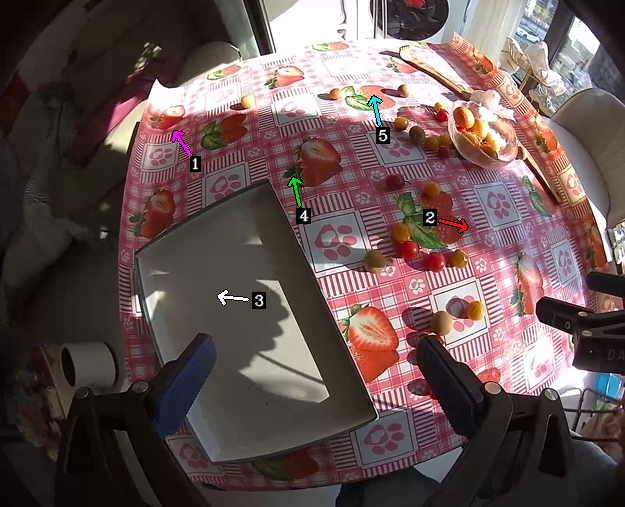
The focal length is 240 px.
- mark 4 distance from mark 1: 29.3 cm.
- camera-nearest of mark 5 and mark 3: Mark 3.
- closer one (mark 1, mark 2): Mark 2.
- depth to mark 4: 31.2 cm.
